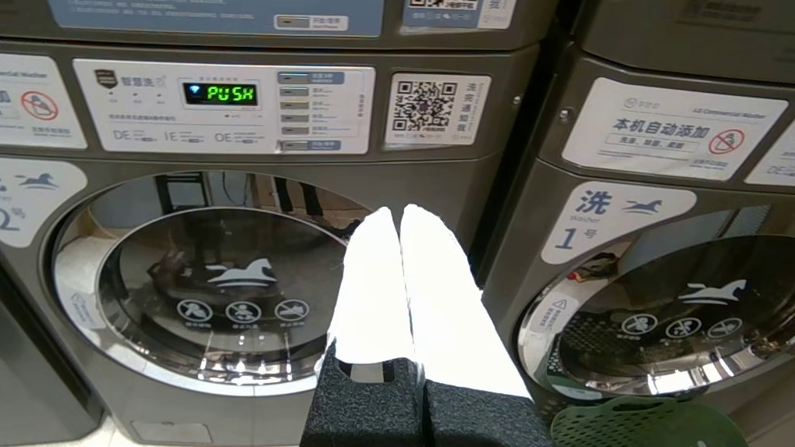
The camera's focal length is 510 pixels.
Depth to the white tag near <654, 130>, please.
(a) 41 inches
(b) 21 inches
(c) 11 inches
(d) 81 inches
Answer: b
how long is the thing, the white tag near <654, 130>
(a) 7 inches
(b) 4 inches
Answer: a
